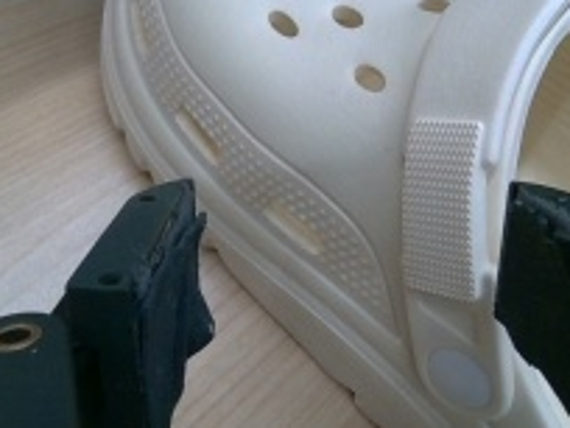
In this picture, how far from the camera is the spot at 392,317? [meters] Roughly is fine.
approximately 0.15m

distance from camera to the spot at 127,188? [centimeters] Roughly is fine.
approximately 19cm

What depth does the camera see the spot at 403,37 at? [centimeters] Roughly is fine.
approximately 14cm

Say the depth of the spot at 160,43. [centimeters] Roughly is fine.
approximately 16cm

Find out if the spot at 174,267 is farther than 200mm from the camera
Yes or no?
no

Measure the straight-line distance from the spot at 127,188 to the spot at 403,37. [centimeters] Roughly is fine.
approximately 10cm

